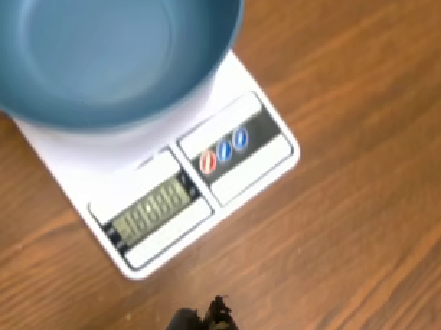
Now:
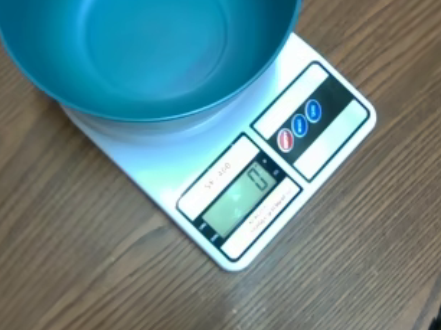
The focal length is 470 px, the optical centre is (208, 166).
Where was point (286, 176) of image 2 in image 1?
[201, 197]
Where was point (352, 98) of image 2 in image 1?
[279, 133]
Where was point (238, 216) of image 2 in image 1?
[147, 228]
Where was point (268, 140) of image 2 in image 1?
[191, 159]
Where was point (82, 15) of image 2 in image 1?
[29, 2]
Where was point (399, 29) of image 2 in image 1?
[341, 74]
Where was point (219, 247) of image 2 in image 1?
[123, 254]
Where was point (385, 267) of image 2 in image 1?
[279, 298]
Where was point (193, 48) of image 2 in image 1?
[134, 57]
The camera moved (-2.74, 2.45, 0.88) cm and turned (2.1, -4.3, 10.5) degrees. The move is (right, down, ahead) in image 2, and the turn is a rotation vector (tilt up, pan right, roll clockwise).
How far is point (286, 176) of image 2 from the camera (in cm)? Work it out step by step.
In image 1: (201, 197)
Lens distortion: small
With the camera's turn undone = (201, 197) rotated by (-2.1, 4.3, -10.5) degrees = (244, 212)
Disparity in x = 244 - 286 = -42 px
Pixels from centre = 244 - 208 = 36 px
Depth = (focal length · move right - pixels from centre · move ahead) / disparity = (470 · (-2.74) - 36 · 0.88) / (-42) = (-1287.8 - 31.68) / (-42) = -1319.48 / (-42) = 31.4 cm
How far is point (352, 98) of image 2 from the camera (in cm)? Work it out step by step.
In image 1: (279, 133)
Lens distortion: small
With the camera's turn undone = (279, 133) rotated by (-2.1, 4.3, -10.5) degrees = (309, 134)
Disparity in x = 309 - 352 = -43 px
Pixels from centre = 309 - 208 = 101 px
Depth = (focal length · move right - pixels from centre · move ahead) / disparity = (470 · (-2.74) - 101 · 0.88) / (-43) = (-1287.8 - 88.88) / (-43) = -1376.68 / (-43) = 32.0 cm
